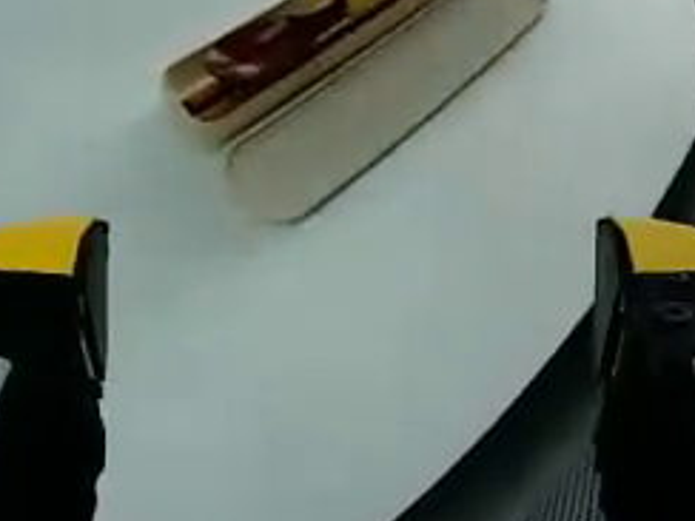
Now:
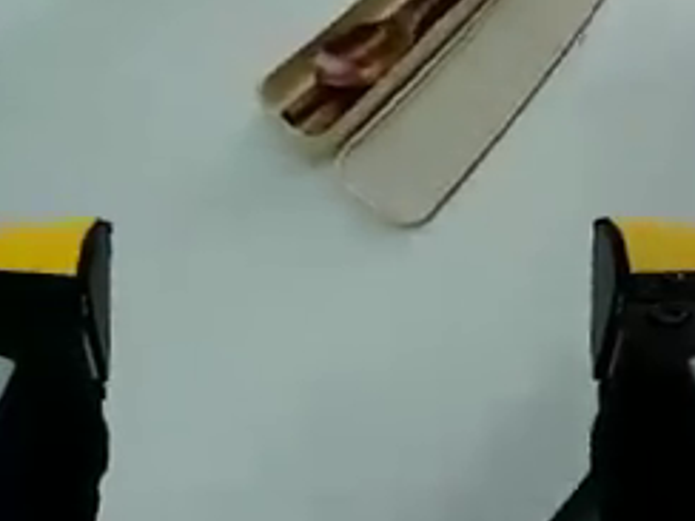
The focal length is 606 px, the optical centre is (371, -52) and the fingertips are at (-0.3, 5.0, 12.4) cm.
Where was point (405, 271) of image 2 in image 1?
[279, 266]
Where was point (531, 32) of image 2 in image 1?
[437, 60]
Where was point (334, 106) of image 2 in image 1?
[230, 101]
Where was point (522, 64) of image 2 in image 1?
[423, 88]
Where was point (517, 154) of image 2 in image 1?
[405, 170]
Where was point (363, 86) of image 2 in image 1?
[260, 85]
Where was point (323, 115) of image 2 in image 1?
[219, 108]
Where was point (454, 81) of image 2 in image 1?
[352, 95]
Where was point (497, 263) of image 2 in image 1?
[363, 271]
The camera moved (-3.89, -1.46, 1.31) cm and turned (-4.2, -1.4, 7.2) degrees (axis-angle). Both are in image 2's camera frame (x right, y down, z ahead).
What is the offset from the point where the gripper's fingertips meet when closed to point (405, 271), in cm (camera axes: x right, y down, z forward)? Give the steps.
In image 1: (279, 266)
Lens distortion: too large to triangulate
Estimated depth ≈ 25.0 cm
Right of the camera ≈ 1.6 cm
Down from the camera ≈ 14.9 cm
Offset = (right, down, depth) - fingertips = (1.6, 14.9, 25.0) - (-0.3, 5.0, 12.4) = (1.9, 9.9, 12.6) cm
Between the fingers? no
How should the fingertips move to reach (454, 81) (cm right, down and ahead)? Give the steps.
In image 1: (352, 95)
Lens distortion: small
With the camera's turn undone = (352, 95) rotated by (4.2, 1.4, -7.2) degrees = (382, 49)
Disparity in x = 382 - 454 = -72 px
Pixels from centre = 382 - 371 = 11 px
Depth = (focal length · move right - pixels from centre · move ahead) / disparity = (606 · (-3.89) - 11 · 1.31) / (-72) = (-2357.34 - 14.41) / (-72) = -2371.75 / (-72) = 32.9 cm
Right of the camera ≈ 4.6 cm
Down from the camera ≈ 7.4 cm
Offset = (right, down, depth) - fingertips = (4.6, 7.4, 32.9) - (-0.3, 5.0, 12.4) = (4.9, 2.4, 20.5) cm
Between the fingers? no
